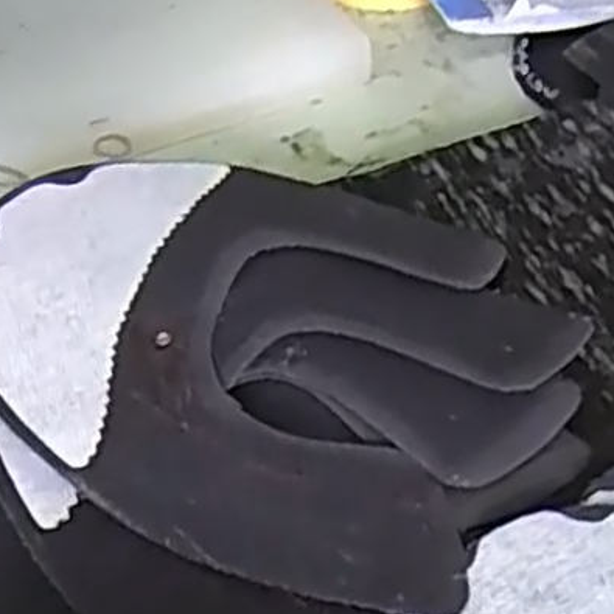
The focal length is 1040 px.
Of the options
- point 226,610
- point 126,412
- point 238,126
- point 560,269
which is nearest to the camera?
point 226,610

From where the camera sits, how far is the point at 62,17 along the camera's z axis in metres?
0.504

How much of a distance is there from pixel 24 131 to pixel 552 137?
23.0 cm

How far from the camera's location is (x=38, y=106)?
461 millimetres

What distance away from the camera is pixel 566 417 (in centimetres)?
32.6

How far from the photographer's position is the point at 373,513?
0.302m

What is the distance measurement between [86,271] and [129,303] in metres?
0.020

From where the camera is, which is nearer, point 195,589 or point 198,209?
point 195,589

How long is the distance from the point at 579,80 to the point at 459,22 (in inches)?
2.42

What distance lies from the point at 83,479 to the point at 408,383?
0.105 m

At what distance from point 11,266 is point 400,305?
13.0 centimetres

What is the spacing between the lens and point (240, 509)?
29.5cm

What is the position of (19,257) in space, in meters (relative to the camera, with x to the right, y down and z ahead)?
(-0.097, -0.017, 0.345)

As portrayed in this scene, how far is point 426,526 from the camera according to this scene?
0.991ft

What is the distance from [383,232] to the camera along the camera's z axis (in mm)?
379

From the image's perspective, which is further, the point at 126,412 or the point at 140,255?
the point at 140,255

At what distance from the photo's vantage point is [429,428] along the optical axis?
32.5 cm

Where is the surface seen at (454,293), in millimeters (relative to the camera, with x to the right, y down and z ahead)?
(50, -5, 357)

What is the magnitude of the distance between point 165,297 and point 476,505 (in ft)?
0.382

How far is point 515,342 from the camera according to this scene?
34.0cm

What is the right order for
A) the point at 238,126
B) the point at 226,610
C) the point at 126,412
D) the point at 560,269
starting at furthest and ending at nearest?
1. the point at 238,126
2. the point at 560,269
3. the point at 126,412
4. the point at 226,610

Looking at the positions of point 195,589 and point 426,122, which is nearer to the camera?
point 195,589

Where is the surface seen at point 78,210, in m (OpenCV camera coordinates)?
(-0.081, -0.034, 0.362)
